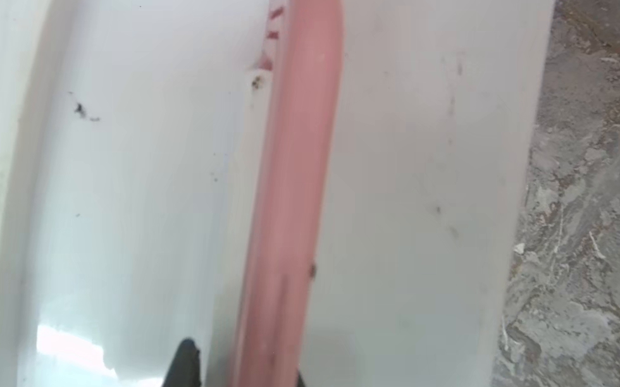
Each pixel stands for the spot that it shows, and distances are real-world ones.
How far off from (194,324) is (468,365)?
71mm

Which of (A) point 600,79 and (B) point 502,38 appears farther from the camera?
(A) point 600,79

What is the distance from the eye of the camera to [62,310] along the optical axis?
0.335ft

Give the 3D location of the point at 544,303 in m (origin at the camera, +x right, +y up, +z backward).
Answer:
(0.127, -0.054, -0.284)

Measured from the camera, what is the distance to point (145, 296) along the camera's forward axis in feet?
0.35

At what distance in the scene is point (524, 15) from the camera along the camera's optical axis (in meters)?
0.11

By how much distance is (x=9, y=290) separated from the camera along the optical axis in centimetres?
9.4

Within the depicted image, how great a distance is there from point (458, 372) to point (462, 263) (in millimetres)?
27

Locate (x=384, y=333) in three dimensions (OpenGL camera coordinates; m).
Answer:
(0.017, -0.032, -0.121)

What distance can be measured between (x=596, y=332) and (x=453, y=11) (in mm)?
251

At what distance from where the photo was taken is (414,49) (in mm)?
106

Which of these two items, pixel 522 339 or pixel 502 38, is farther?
pixel 522 339

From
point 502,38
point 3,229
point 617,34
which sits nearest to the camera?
point 3,229

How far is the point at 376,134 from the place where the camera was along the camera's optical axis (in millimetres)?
109

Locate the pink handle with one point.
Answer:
[303,141]

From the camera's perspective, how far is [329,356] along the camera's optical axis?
119mm

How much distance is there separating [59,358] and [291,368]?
69 mm

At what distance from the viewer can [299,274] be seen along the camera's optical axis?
71 mm
